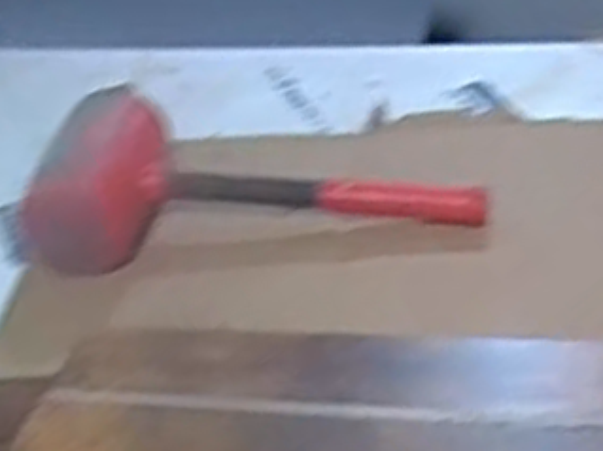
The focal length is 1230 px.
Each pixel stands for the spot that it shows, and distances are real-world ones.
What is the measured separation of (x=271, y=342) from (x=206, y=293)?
77mm

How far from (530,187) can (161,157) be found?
0.849 ft

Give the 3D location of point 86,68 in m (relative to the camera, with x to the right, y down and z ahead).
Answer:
(-0.186, -0.135, 1.078)

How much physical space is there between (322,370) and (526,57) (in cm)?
43.1

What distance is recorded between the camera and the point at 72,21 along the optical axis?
69.51 inches

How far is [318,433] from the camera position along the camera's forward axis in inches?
24.92

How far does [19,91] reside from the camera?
107.2 cm

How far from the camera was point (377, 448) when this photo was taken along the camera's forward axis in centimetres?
62.3

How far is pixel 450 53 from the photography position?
1.030m

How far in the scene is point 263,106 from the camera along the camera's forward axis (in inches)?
40.04

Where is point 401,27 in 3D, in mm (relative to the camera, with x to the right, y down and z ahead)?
(133, -262, 1636)

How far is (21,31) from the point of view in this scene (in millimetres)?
1764

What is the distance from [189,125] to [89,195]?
217mm

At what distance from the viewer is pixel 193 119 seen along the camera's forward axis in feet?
3.300

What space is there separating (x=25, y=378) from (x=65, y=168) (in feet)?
0.474

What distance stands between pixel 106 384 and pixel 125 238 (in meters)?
0.135

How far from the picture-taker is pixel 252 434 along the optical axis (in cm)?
64.2

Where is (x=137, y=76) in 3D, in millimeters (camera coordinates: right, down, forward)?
(-142, -129, 1076)
